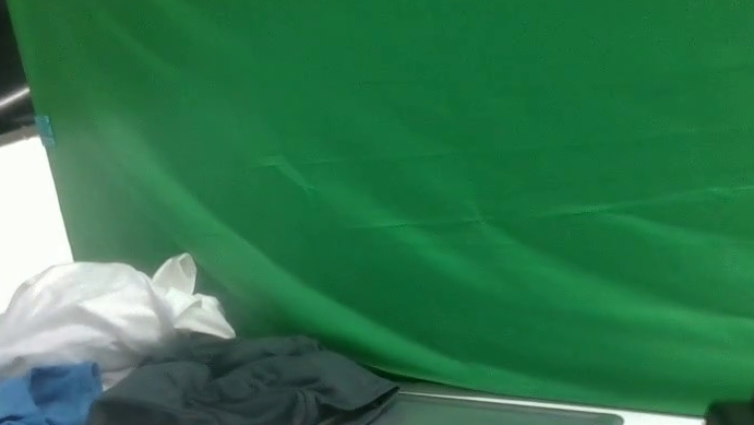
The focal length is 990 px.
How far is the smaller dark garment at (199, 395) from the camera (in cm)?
84.3
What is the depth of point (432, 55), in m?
0.793
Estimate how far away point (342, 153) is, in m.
0.868
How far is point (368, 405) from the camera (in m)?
0.862
